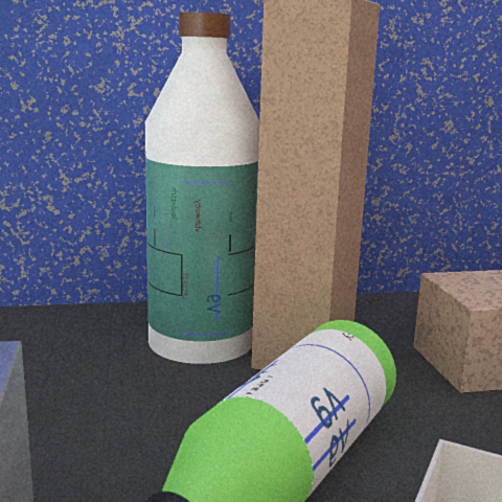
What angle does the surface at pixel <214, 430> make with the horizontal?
around 25°
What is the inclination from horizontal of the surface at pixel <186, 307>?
around 90°
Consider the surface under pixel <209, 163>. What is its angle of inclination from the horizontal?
around 89°
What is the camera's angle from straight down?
around 73°
